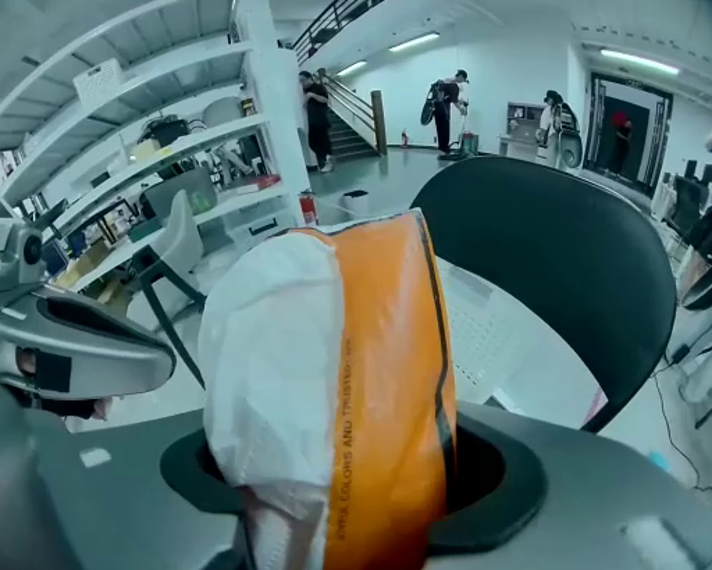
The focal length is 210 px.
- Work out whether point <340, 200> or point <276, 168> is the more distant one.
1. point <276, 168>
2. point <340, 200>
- 2
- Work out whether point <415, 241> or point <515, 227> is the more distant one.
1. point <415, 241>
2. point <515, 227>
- 2
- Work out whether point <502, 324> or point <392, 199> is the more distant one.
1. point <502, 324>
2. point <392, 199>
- 2
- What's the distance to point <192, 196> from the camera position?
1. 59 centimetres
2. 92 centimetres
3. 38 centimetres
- 2
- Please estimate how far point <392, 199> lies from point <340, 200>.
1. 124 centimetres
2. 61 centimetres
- 2
